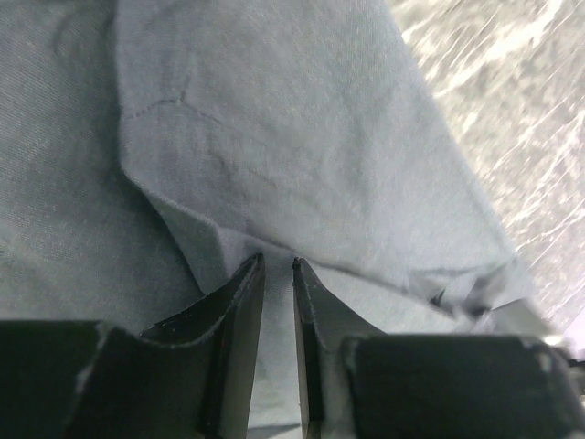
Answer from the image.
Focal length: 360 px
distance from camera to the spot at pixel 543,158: 25.2 cm
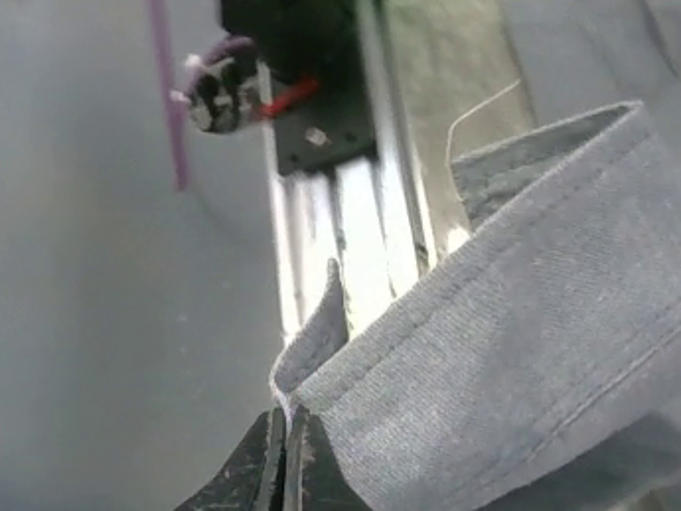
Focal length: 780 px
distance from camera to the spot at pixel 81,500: 48.9 cm
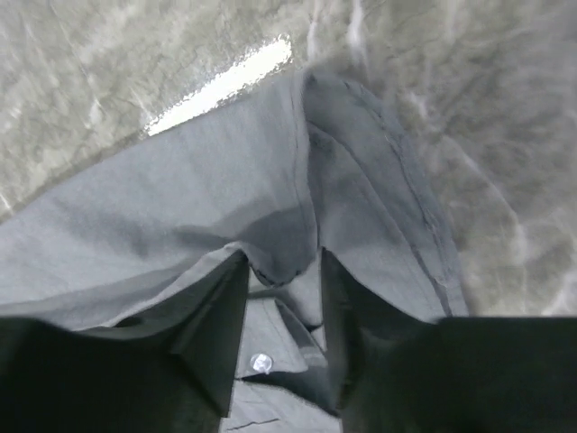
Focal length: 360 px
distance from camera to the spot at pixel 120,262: 19.3 cm
